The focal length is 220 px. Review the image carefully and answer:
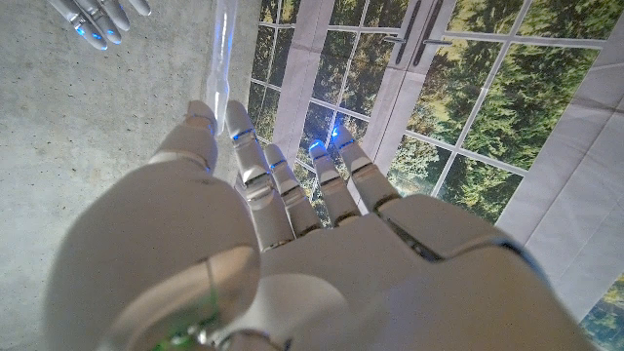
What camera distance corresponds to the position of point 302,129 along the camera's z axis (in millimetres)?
742

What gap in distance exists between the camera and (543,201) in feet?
1.222

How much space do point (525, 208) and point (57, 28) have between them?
1080 millimetres

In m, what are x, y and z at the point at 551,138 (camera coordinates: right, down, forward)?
(0.408, -0.063, 0.365)

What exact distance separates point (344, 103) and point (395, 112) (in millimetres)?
152

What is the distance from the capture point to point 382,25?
542 mm

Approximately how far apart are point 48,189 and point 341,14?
971mm

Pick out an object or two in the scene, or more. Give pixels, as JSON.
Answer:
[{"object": "clear pipette", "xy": [223, 44]}]

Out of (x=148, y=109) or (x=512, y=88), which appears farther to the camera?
(x=148, y=109)

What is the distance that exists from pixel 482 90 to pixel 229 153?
91.6cm

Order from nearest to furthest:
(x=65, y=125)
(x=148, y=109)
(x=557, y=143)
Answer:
(x=557, y=143) → (x=65, y=125) → (x=148, y=109)

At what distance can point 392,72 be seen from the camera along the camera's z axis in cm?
53.1

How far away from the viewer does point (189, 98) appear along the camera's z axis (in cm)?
81.1

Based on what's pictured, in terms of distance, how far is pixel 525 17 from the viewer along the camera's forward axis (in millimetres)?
380

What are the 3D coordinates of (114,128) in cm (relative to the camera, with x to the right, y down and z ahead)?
(-60.8, -15.1, 68.9)

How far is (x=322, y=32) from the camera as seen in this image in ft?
2.185

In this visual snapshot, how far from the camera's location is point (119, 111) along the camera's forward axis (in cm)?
68.2

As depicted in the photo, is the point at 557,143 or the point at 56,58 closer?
the point at 557,143
